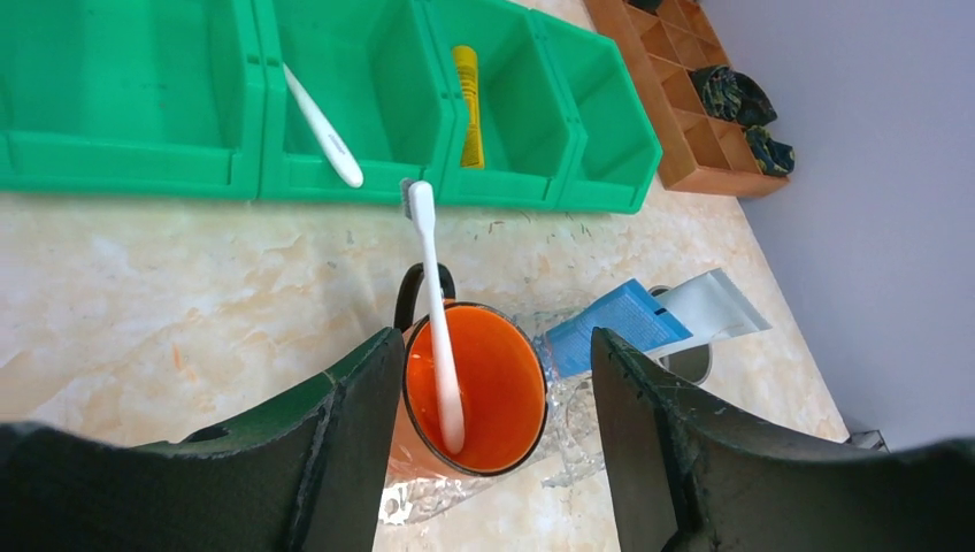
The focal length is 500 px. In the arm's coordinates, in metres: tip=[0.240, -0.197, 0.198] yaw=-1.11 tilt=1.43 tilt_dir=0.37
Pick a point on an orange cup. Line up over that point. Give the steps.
Orange cup: pixel (477, 391)
Spot straight below the gripper: (325, 447)
Error right in the picture ≈ 0.077 m
Error up in the picture ≈ 0.036 m
Picture right, in the arm's axes = (cos(yaw), sin(yaw)) = (cos(-1.11), sin(-1.11)) = (0.445, -0.896)
Picture up, in the arm's axes = (-sin(yaw), cos(yaw)) = (0.896, 0.445)
Move = error right × picture right + error up × picture up = 0.077 × (0.445, -0.896) + 0.036 × (0.896, 0.445) = (0.067, -0.053) m
Goal = tip + move = (0.240, -0.197) + (0.067, -0.053) = (0.307, -0.250) m
Length of the move = √(0.067² + (-0.053)²) = 0.085 m
Lined up before moving (within 0.02 m)? 0.085 ≥ 0.02, so no
